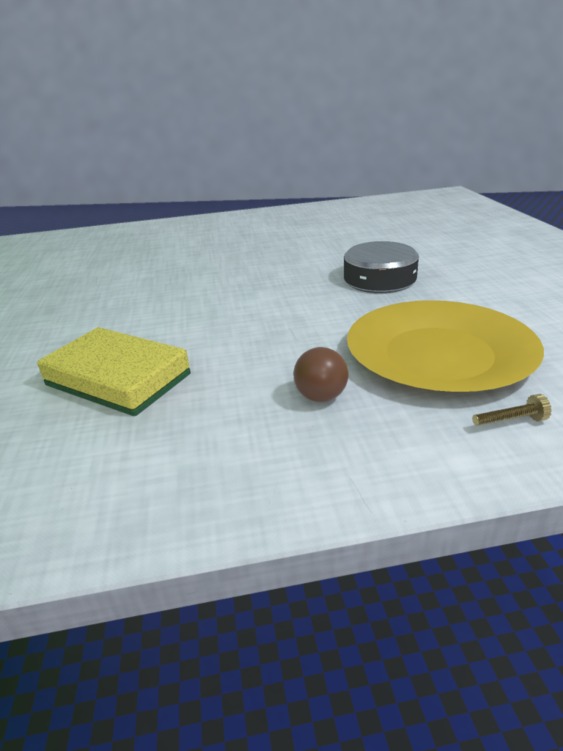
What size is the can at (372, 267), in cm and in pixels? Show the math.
Real span ≈ 8.1 cm
Edge pixels: (344, 267), (417, 267)
Span in the image = 417 - 344 = 73 px
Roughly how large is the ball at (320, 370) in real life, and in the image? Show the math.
Real span ≈ 4.1 cm
Edge pixels: (320, 347), (320, 401)
Span in the image = 401 - 347 = 54 px
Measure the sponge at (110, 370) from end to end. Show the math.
Real span ≈ 11.6 cm
Edge pixels: (48, 354), (173, 386)
Span in the image = √((173 - 48)² + (386 - 354)²) = 129 px
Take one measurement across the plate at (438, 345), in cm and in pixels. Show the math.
Real span ≈ 15.9 cm
Edge pixels: (346, 339), (543, 352)
Span in the image = √((543 - 346)² + (352 - 339)²) = 197 px
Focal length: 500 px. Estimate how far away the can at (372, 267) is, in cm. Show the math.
Depth = focal length × real span / span in the image = 500 × 8.1 / 73 = 55.5 cm
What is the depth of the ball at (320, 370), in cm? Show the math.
Depth = focal length × real span / span in the image = 500 × 4.1 / 54 = 38.0 cm
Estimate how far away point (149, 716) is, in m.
0.783
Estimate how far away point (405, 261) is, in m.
0.549
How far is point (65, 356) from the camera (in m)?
0.433
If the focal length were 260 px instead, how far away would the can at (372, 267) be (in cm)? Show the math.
Depth = focal length × real span / span in the image = 260 × 8.1 / 73 = 28.8 cm
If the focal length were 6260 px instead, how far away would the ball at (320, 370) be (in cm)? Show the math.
Depth = focal length × real span / span in the image = 6260 × 4.1 / 54 = 475.3 cm
